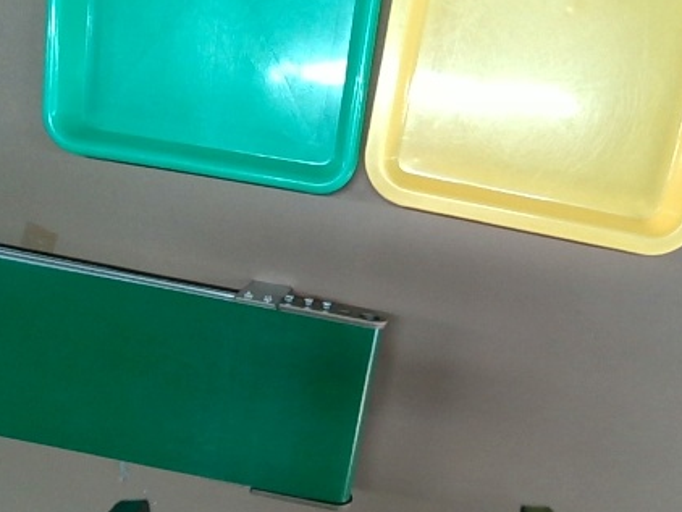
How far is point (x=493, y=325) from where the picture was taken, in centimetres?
About 52.3 centimetres.

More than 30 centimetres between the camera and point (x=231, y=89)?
yes

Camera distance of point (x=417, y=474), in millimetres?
I'd estimate 552 millimetres.

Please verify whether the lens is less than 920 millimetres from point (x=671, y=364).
yes

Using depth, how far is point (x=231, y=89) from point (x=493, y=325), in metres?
Around 0.290 metres, point to point.

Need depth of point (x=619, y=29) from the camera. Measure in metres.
Somewhere near 0.473 metres.

